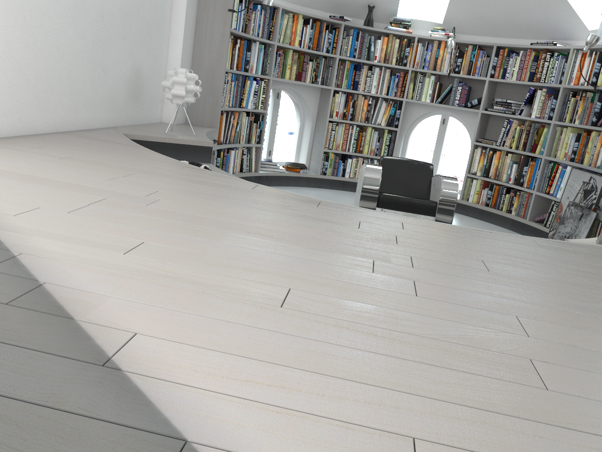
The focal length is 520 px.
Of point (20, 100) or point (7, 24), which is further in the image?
point (20, 100)

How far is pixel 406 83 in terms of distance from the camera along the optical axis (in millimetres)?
6548

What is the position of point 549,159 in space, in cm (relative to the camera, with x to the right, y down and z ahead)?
(266, -55, 557)

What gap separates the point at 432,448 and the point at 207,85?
4.73 meters

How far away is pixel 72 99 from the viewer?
348 cm

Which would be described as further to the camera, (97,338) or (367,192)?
(367,192)

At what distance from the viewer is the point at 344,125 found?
665cm

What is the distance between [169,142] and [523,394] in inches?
134

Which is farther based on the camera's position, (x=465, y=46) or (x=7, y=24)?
(x=465, y=46)

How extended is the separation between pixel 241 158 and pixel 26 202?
13.8 ft

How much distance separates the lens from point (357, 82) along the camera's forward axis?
6573 mm

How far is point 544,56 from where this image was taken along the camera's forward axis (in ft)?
18.7

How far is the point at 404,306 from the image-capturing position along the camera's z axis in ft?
4.52

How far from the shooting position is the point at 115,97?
4.04 m

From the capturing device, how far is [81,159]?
264cm

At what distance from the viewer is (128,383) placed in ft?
2.83

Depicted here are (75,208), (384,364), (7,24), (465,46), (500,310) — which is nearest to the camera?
(384,364)

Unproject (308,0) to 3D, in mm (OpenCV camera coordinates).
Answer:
(95, -2510, 6252)

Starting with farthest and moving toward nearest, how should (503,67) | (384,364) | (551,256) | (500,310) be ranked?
(503,67) > (551,256) > (500,310) > (384,364)

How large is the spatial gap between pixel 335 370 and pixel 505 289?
87 centimetres

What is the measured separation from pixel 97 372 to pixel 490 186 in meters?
5.99

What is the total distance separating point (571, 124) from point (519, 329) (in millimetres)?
4705

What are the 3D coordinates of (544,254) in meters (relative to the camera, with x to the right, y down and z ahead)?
(1.02, 0.18, 2.18)
